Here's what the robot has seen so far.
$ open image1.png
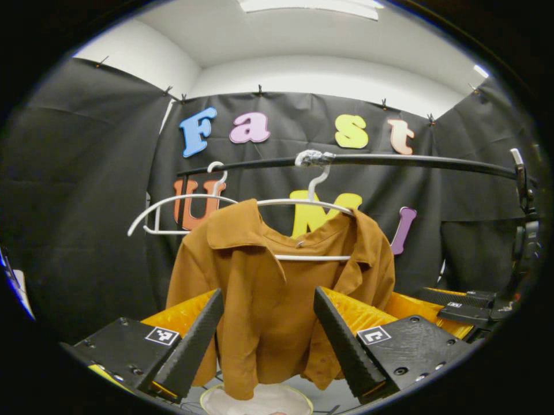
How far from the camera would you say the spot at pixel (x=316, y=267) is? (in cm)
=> 25.8
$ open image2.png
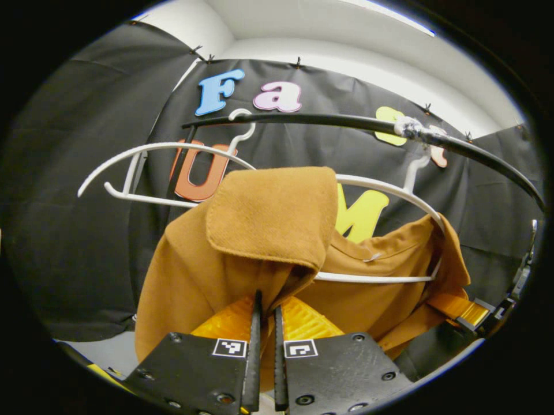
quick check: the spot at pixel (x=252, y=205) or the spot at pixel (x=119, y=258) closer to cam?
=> spot at pixel (x=252, y=205)
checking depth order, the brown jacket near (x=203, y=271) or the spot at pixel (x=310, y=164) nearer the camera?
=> brown jacket near (x=203, y=271)
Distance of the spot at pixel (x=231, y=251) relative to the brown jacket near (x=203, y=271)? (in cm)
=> 4.2
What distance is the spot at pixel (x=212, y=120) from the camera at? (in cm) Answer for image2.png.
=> 27.9
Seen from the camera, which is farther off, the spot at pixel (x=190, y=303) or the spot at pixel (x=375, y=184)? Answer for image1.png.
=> spot at pixel (x=375, y=184)
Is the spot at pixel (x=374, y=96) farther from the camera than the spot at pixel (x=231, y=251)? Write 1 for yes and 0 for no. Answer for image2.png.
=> 1
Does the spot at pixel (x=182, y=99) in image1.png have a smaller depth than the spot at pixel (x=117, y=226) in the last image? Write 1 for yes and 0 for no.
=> 0
